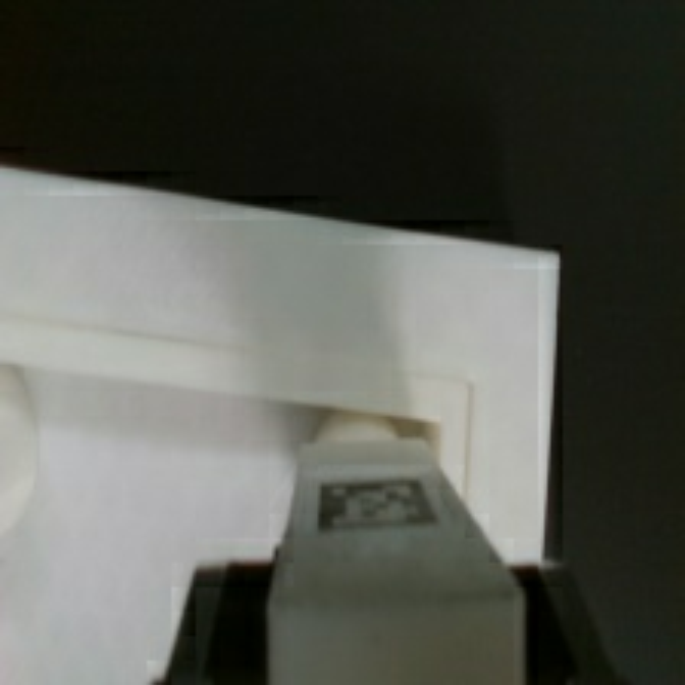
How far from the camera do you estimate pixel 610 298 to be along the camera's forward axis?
0.151 meters

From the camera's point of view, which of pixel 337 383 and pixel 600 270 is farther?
pixel 600 270

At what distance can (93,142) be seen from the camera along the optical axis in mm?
144

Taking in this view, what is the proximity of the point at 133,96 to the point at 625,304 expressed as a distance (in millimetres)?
154

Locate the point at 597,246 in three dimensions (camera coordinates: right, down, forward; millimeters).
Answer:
(77, -16, 150)

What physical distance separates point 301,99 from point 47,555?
4.33 inches

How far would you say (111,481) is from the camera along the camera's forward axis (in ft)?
0.482

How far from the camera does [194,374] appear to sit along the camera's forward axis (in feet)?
0.396

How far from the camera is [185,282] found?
0.119 meters

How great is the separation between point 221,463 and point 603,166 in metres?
0.128

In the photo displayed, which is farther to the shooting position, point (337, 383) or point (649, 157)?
point (649, 157)

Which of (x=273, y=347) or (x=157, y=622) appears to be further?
(x=157, y=622)

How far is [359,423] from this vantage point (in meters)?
0.128

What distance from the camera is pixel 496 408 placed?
0.124 meters

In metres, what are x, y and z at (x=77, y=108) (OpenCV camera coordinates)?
(-0.080, -0.038, 0.143)

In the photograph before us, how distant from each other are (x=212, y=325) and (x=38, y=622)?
85 mm

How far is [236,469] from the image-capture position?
0.485 feet

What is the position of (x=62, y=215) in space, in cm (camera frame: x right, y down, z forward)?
(-6.9, -1.7, 11.7)

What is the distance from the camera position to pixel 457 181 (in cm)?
14.8

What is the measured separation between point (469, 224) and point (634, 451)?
0.067 meters

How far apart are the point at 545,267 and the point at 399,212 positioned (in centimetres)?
4.4
